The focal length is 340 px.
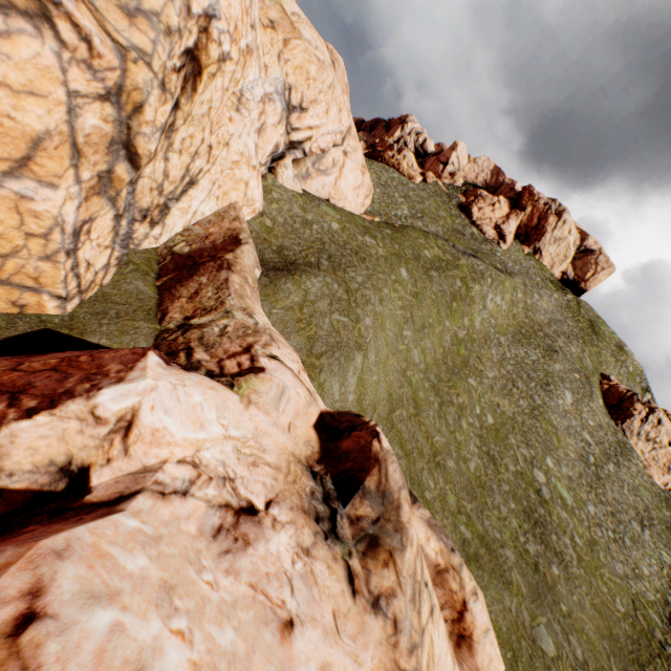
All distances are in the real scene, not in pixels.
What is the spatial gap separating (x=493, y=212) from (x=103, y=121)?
7091cm

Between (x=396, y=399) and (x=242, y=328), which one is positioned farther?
(x=396, y=399)

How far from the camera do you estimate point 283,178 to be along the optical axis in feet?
82.7

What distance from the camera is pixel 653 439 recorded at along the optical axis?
46594mm

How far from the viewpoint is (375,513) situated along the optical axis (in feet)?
41.1

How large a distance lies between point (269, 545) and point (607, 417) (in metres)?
54.6

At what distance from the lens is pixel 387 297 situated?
970 inches

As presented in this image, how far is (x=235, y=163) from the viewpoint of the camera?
18141 mm

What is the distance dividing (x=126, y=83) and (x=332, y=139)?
2004 cm

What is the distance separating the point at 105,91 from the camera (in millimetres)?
8992

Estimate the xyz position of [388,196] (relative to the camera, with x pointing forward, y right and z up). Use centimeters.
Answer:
(5334, 842, 2209)

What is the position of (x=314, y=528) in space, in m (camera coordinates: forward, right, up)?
(10.45, -0.67, -6.02)

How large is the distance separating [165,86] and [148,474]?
36.4 ft

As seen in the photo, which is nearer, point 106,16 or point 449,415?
point 106,16

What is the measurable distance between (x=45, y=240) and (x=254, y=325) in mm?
7457

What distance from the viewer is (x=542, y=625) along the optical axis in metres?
17.2

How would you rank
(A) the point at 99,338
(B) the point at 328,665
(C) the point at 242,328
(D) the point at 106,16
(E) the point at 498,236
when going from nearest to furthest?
(B) the point at 328,665 < (D) the point at 106,16 < (A) the point at 99,338 < (C) the point at 242,328 < (E) the point at 498,236

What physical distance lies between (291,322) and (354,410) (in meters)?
5.85

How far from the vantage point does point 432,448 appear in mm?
21734

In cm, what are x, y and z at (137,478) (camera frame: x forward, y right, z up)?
(761, -448, -325)

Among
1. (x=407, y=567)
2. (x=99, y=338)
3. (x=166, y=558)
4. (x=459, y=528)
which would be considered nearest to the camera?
(x=166, y=558)

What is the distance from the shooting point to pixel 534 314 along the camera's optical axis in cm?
5266

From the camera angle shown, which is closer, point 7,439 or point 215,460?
point 7,439
